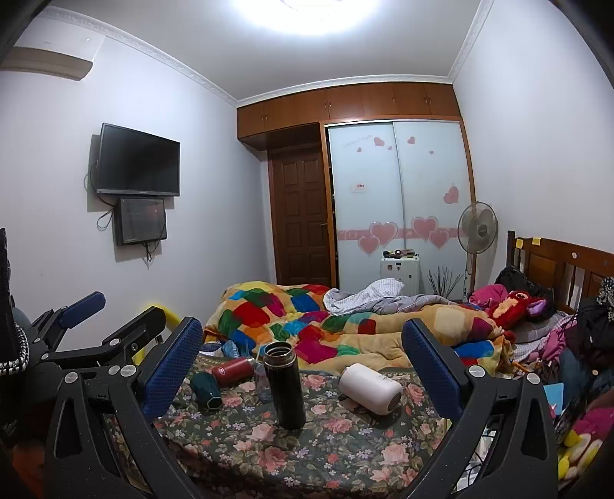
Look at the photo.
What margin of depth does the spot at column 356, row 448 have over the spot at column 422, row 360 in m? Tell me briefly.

Depth difference is 0.23 metres.

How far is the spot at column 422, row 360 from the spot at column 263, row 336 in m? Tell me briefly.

Straight line: 0.95 metres.

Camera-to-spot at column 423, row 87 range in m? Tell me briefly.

Estimated at 1.85 metres.

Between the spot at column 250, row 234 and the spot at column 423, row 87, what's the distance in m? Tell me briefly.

I get 2.72 metres.

